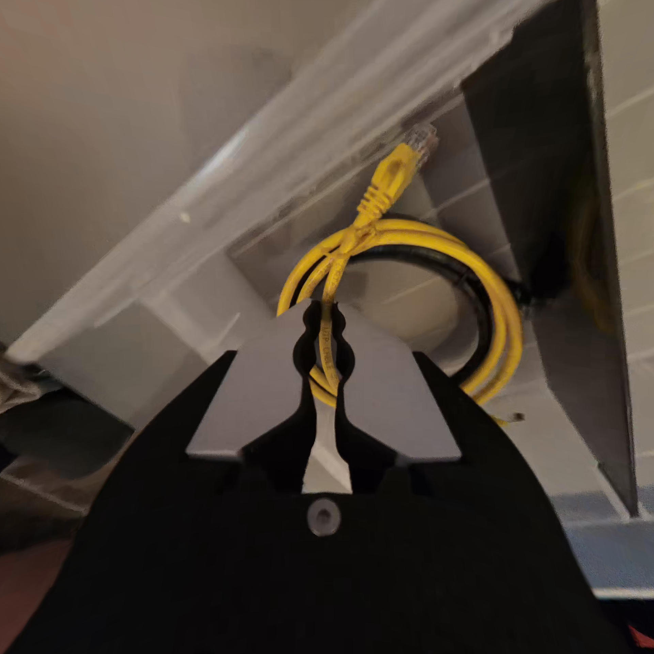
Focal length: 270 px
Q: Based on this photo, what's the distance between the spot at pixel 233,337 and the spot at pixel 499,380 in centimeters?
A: About 14.4 cm
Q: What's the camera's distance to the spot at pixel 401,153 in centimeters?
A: About 10.3 cm
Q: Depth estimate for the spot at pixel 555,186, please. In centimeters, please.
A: About 7.0 cm
